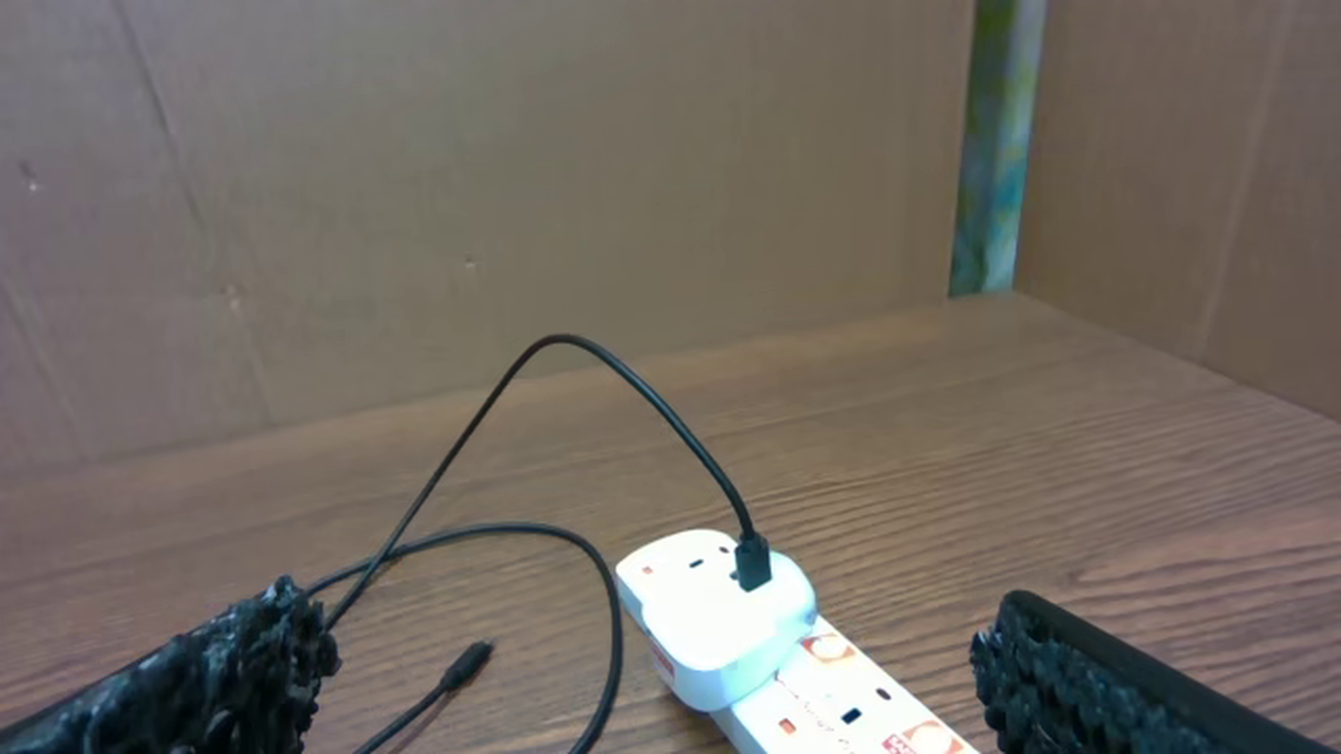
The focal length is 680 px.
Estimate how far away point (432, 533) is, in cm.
42.9
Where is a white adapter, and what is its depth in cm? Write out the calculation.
Location: (723, 631)
Edge pixels: (651, 643), (799, 568)
Apparent size = √((799 − 651)² + (643 − 568)²) = 166 px
Real size ≈ 6.8 cm
Distance from the camera = focal length × real size / apparent size = 680 × 6.8 / 166 = 27.9 cm
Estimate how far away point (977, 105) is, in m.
0.651
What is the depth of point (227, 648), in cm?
7.3
